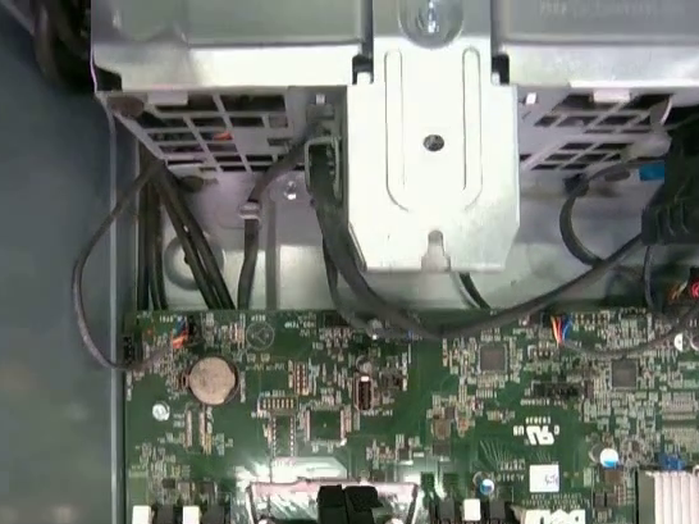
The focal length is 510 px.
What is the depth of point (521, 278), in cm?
23.6
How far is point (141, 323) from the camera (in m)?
0.225
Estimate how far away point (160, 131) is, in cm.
18.0
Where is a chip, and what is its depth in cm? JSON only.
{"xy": [493, 352], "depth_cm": 22.4}
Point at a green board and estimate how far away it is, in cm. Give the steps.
Location: (508, 410)
Edge pixels: (125, 439), (661, 470)
Apparent size = √((661 − 125)² + (470 − 439)²) = 537 px
True size ≈ 23.6 cm
Distance = focal length × true size ÷ apparent size = 510 × 23.6 ÷ 537 = 22.4 cm
